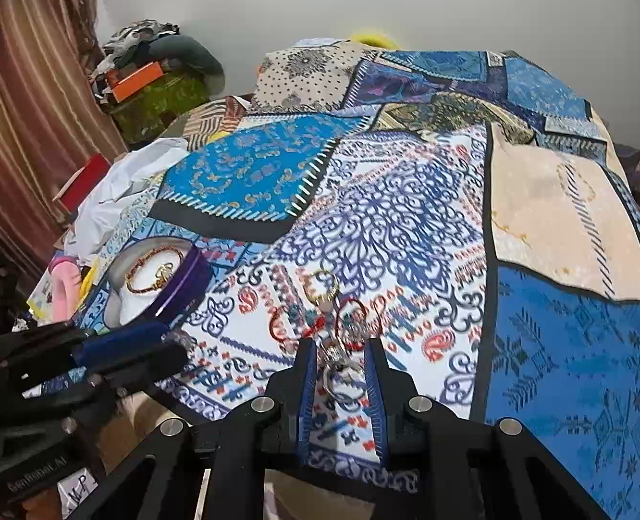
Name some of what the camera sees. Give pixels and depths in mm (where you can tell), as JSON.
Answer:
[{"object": "gold ring", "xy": [320, 284]}, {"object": "charm", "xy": [344, 378], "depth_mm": 129}, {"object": "striped curtain", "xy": [9, 125]}, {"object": "patchwork bedspread", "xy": [585, 341], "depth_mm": 110}, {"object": "box", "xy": [182, 284], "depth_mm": 209}]

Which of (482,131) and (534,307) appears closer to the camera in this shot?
(534,307)

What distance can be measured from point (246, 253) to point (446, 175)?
17.3 centimetres

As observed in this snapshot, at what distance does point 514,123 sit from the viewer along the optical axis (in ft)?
1.151

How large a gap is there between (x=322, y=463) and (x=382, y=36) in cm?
154.0

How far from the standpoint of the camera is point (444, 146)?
0.216 m

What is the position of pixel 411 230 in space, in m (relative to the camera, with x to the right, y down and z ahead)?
(0.056, -0.018, 0.176)

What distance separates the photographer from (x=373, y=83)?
0.546 meters

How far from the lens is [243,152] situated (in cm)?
35.7

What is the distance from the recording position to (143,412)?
12.3 centimetres

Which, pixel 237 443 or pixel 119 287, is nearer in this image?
pixel 237 443

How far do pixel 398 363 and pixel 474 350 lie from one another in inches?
1.48

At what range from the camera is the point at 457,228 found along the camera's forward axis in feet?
0.588

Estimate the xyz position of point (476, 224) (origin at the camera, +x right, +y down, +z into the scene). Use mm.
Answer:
(106, -26, 181)

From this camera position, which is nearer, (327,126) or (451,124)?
(451,124)

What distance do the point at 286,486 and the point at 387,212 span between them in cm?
15.9

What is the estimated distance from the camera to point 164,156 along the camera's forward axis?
0.856 meters

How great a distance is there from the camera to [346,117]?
42.7cm
